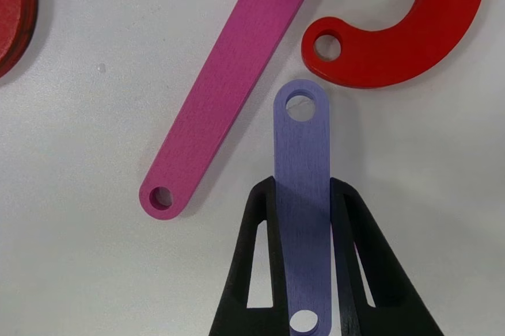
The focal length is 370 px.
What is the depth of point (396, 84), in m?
0.132
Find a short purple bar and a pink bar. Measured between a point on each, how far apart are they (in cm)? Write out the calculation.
Short purple bar: pixel (302, 138), depth ≈ 11.8 cm
Pink bar: pixel (221, 103), depth ≈ 13.1 cm
Offset across the image ≈ 3.1 cm
Depth offset = 13.1 − 11.8 = 1.3 cm
Distance = √(offset across the image² + depth offset²) = √(3.1² + 1.3²) = 3.4 cm
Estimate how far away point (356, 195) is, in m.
0.115
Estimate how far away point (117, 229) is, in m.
0.150
